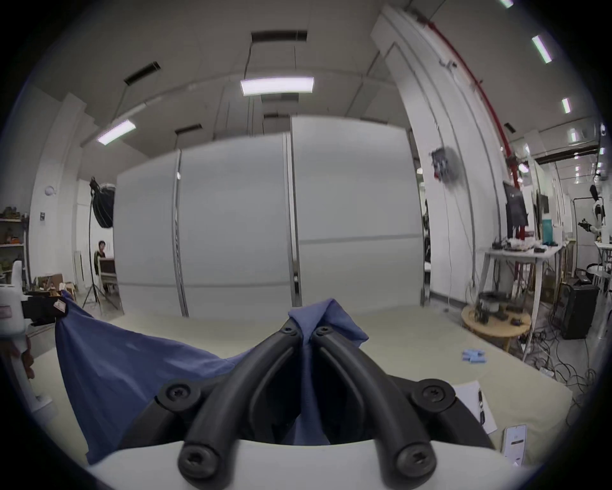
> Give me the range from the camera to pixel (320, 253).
140cm
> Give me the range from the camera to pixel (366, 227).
143cm
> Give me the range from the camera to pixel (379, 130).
144cm
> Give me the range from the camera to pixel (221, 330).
84cm
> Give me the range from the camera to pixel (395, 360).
53cm
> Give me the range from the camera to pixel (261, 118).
569cm
